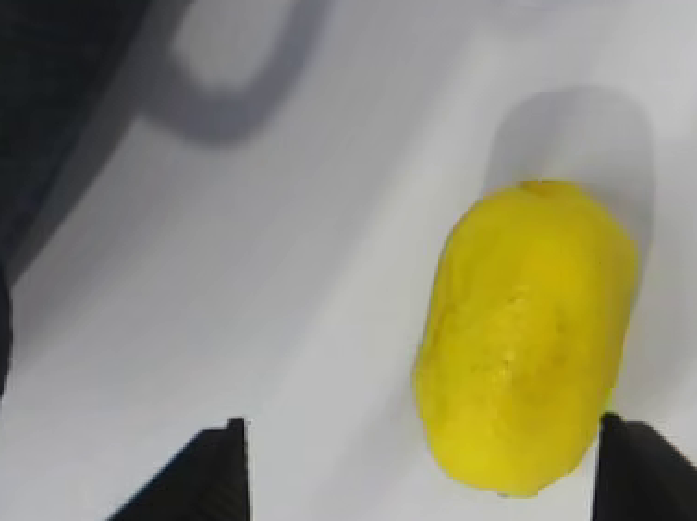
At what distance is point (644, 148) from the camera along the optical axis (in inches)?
8.42

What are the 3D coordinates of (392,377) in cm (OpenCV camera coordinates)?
(1.1, 3.0, 23.2)

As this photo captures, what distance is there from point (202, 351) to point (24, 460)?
6.5 centimetres

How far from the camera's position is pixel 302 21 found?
0.232 metres

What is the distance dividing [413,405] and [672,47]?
10.8 centimetres

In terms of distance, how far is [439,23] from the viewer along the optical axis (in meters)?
0.228

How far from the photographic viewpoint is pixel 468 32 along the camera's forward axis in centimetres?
22.6

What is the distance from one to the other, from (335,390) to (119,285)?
66mm

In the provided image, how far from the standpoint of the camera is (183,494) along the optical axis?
0.097 m

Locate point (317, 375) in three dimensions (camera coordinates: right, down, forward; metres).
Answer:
(-0.008, 0.030, 0.239)

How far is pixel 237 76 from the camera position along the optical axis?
9.35 inches

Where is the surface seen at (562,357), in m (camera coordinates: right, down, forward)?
(0.042, 0.019, 0.175)

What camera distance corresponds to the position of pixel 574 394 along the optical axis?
0.177m

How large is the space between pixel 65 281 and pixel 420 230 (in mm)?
100

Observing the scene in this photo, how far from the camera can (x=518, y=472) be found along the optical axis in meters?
0.179

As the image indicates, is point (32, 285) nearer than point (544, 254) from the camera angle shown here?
No

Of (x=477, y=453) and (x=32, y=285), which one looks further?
(x=32, y=285)

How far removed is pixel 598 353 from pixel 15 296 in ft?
0.541

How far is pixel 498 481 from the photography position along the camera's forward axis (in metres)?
0.181

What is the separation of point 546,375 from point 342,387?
0.245ft
